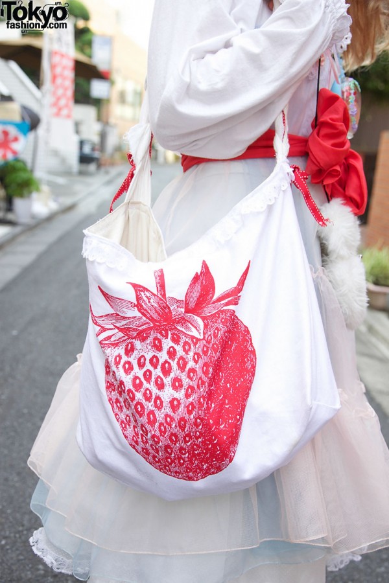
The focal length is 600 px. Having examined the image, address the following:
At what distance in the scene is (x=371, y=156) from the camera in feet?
36.3

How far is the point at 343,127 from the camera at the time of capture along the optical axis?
126 cm

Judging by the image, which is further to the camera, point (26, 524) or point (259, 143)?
point (26, 524)

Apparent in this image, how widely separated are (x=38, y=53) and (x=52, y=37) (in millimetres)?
1340

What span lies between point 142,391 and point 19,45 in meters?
11.8

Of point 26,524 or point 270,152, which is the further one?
point 26,524

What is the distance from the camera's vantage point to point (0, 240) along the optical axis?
7.40 metres

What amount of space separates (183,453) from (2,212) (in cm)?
889

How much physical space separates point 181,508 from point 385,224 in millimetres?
6370

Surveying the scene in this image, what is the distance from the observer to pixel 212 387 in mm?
1103

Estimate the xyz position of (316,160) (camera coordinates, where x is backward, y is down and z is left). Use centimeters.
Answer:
(-126, -28, -26)

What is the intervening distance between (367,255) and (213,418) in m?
4.92

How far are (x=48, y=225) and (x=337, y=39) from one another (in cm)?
863

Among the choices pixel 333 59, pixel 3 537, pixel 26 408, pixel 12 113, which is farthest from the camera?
pixel 12 113

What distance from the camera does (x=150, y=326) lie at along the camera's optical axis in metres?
1.15

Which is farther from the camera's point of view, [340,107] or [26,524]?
[26,524]

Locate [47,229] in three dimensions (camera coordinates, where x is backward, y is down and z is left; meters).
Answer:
(-9.02, -0.94, 2.22)

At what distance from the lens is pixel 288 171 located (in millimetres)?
1193

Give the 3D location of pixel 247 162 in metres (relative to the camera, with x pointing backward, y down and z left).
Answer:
(-1.28, -0.28, -0.12)

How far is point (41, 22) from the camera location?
730 centimetres

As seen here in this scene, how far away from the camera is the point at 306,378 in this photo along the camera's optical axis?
43.9 inches

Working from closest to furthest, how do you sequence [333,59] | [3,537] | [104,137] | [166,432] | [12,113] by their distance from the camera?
[166,432]
[333,59]
[3,537]
[12,113]
[104,137]

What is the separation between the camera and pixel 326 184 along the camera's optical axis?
4.38ft
